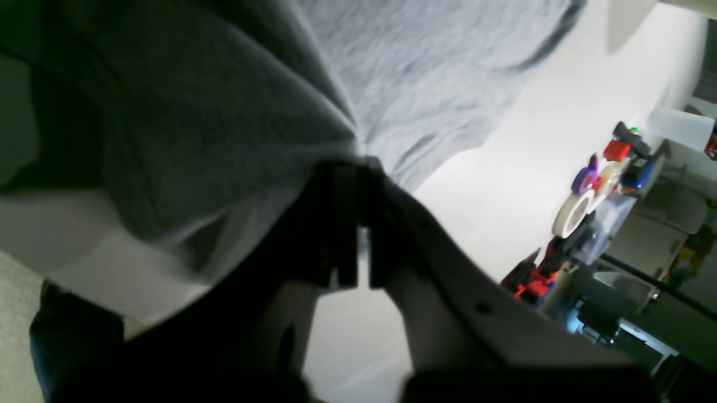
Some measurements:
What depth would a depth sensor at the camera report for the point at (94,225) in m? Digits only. 0.156
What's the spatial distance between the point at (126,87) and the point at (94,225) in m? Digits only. 0.079
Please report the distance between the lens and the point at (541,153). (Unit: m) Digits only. 0.455
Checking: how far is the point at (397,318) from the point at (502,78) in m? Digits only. 0.314
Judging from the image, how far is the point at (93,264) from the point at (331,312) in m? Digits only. 0.210
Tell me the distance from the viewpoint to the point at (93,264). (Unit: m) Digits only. 0.163
